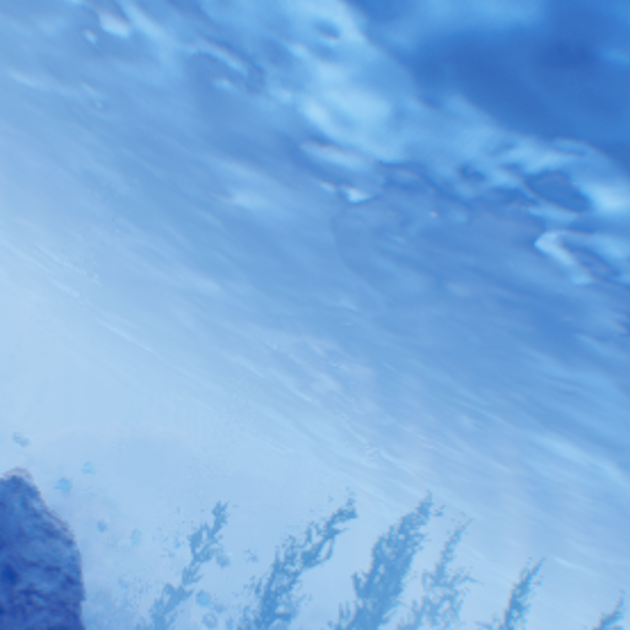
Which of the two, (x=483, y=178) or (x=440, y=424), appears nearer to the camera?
(x=483, y=178)

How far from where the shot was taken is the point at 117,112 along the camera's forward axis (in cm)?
1852

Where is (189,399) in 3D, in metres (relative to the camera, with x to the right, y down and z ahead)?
(-9.99, 6.76, 56.65)

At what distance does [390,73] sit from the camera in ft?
40.8

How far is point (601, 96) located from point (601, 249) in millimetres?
3389

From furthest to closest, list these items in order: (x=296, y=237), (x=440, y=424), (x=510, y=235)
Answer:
(x=440, y=424), (x=296, y=237), (x=510, y=235)

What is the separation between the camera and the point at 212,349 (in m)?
36.2

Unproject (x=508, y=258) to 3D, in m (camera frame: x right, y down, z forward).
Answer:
(3.57, -0.91, 15.24)

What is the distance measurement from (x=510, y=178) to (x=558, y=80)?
236 cm

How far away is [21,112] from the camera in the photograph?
2179 centimetres

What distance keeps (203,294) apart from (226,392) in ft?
57.4

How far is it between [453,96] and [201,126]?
262 inches

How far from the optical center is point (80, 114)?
19743mm

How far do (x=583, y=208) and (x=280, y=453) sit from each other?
45826 mm

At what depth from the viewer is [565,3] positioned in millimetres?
9911

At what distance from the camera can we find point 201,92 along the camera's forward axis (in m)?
15.7

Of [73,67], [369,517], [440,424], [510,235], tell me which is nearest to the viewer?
[510,235]

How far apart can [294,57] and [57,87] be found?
8.50 m

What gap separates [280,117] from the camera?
49.3ft

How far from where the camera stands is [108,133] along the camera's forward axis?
19856 millimetres

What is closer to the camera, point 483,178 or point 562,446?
point 483,178

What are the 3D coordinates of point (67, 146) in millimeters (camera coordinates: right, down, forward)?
(-7498, -4887, 22275)
